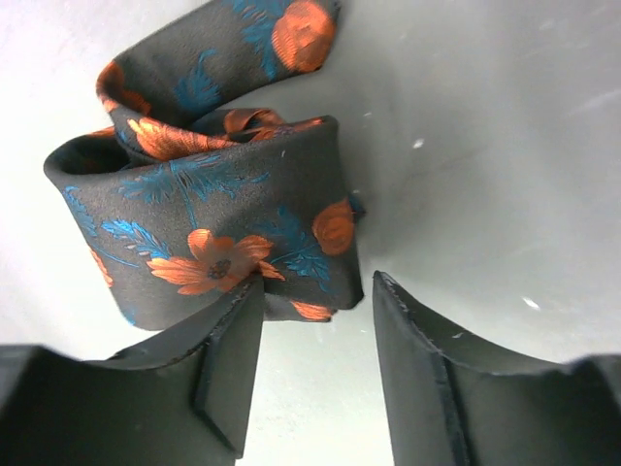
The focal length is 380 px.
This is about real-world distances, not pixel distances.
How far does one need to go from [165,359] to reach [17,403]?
34mm

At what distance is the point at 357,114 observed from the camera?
13.7 cm

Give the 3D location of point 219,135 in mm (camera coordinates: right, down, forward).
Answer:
(-38, -39, 152)

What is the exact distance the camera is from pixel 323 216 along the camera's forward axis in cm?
11.9

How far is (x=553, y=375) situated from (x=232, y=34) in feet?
0.444

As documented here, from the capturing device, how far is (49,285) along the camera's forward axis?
0.280 meters

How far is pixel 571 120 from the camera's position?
0.111 metres

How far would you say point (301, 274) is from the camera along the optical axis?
0.422ft

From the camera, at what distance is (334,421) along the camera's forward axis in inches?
8.19

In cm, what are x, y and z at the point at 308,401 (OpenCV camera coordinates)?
(-0.4, 9.3, 21.0)

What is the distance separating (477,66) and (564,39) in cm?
2.3

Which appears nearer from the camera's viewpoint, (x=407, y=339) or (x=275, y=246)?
(x=407, y=339)

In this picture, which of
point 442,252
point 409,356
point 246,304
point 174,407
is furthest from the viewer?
point 442,252

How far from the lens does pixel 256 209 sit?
0.378ft

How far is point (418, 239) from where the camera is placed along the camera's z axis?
0.146 m

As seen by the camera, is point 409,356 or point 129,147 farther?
point 129,147

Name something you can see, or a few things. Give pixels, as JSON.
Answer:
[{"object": "rolled black tie", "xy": [209, 208]}]

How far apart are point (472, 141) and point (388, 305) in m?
0.061
